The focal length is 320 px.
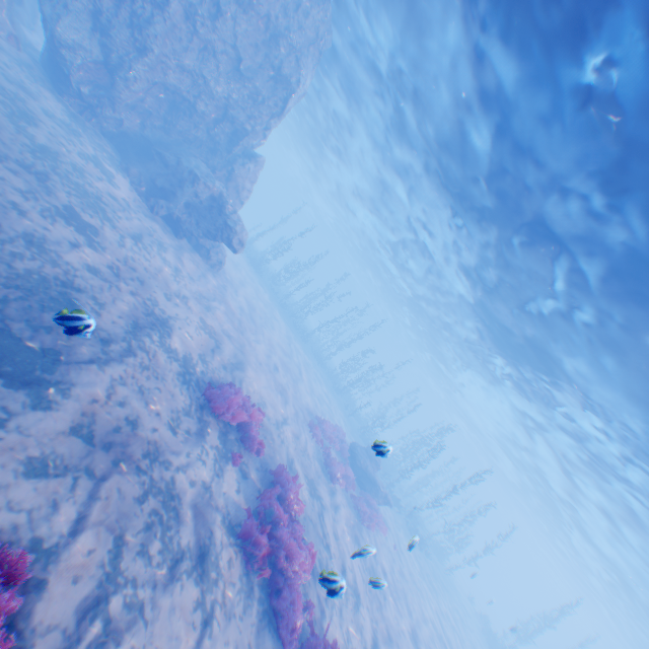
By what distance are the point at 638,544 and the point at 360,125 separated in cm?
3249

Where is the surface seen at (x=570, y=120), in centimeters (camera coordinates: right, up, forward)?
(666, 553, 879)

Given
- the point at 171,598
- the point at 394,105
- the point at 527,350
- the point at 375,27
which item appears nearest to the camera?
the point at 171,598

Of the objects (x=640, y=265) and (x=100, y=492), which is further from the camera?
(x=640, y=265)

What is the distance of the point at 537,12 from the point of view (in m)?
7.96

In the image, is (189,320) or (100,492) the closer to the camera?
(100,492)

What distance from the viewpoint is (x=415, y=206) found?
21.3 m

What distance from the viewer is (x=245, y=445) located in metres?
10.0

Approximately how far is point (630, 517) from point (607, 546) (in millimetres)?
10078

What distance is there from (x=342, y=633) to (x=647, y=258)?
13.3m

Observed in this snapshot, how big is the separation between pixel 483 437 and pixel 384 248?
1276 inches

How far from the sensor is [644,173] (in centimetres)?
792

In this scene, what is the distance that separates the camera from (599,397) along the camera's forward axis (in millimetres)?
15086

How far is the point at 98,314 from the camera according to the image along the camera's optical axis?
7484mm

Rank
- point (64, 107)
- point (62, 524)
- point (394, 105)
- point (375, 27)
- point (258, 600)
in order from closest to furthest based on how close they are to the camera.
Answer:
point (62, 524) < point (258, 600) < point (64, 107) < point (375, 27) < point (394, 105)

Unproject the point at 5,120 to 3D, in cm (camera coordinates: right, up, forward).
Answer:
(-855, 548, 870)

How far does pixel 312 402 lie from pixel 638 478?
57.5 feet

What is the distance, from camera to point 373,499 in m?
18.7

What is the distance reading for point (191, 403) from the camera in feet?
28.5

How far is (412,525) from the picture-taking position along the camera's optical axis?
2858 cm

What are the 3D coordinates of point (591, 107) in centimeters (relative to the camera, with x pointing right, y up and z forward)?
(669, 542, 812)

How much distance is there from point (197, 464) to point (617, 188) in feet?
42.2
